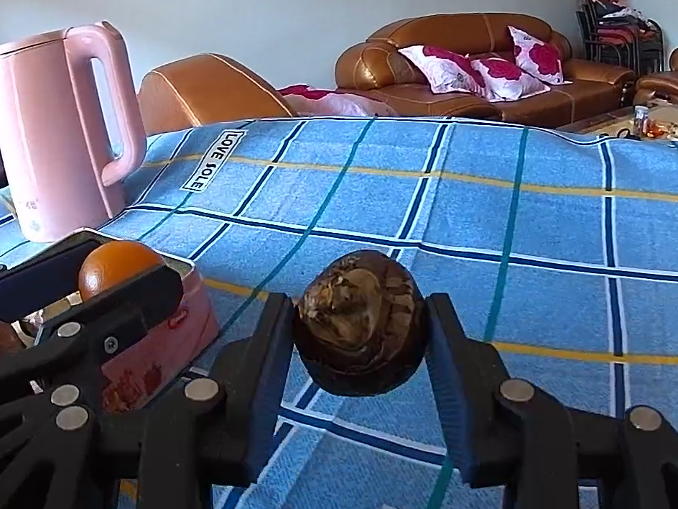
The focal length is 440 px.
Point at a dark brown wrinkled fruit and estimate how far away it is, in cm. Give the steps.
Position in the image: (358, 326)
Opposite edges: (300, 354), (420, 297)
Size in pixels = sqrt((420 - 300)^2 + (354 - 297)^2) = 133 px
Actual size ≈ 3.4 cm
Distance from the camera = focal length * actual size / size in pixels = 440 * 3.4 / 133 = 11.2 cm
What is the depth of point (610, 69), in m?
2.878
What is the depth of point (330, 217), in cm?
36.1
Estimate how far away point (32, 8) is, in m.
1.632
